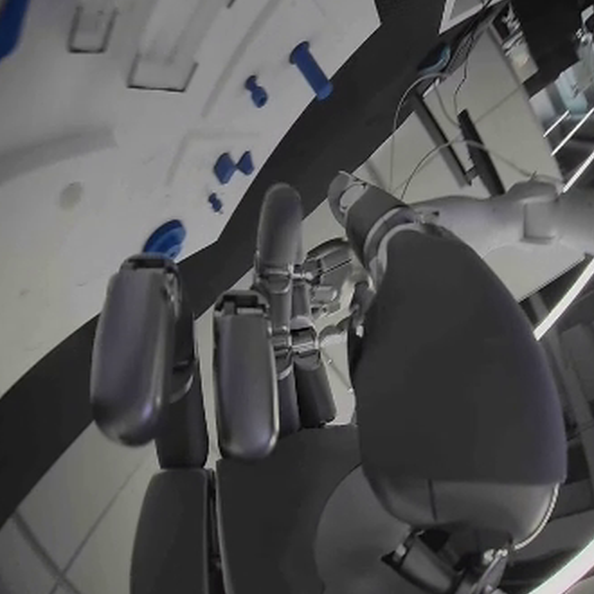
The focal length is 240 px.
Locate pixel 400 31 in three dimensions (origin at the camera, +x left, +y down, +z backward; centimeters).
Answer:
(-13.8, -31.9, -25.1)

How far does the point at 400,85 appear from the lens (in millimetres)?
487

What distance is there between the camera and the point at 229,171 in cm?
23.8

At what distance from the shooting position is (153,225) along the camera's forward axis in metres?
0.24

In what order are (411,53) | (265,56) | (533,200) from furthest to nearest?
(411,53) → (533,200) → (265,56)

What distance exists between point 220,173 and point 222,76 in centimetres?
9.5

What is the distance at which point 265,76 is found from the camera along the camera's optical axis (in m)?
0.18

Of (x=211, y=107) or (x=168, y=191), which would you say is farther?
(x=168, y=191)

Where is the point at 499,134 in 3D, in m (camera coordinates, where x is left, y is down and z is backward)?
(-1.010, -0.682, -0.835)

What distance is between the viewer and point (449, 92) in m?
0.86

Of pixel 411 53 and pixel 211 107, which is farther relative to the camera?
pixel 411 53

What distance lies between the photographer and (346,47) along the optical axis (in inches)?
8.43

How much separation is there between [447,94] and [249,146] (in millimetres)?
1177

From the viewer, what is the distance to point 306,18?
14.7 centimetres

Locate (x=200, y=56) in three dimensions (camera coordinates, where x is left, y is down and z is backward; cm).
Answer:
(6.8, -12.2, -12.3)

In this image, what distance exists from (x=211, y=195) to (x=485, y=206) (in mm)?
401

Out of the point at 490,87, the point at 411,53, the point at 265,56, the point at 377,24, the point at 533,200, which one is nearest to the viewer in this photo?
the point at 265,56

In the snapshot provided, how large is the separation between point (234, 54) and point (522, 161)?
1.44 metres

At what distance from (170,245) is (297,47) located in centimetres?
22.1

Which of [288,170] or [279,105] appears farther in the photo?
[288,170]

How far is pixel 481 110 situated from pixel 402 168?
56.7 centimetres

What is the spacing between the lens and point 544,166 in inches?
29.71

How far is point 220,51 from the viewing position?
129 millimetres
